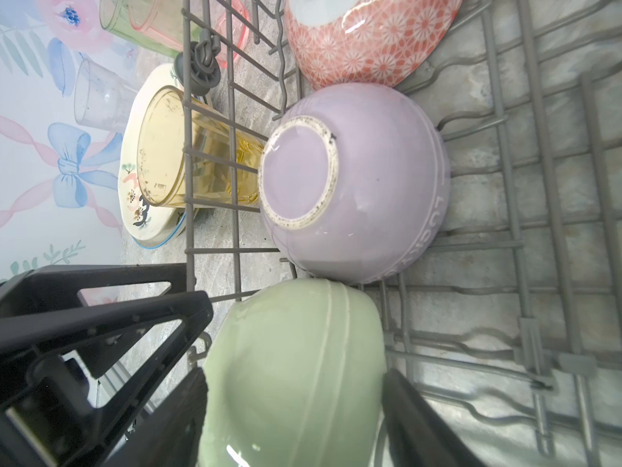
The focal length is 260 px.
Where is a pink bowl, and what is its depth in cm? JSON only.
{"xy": [366, 41], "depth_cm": 14.6}
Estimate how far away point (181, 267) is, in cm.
16.6
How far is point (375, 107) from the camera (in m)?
0.116
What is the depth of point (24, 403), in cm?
9.2
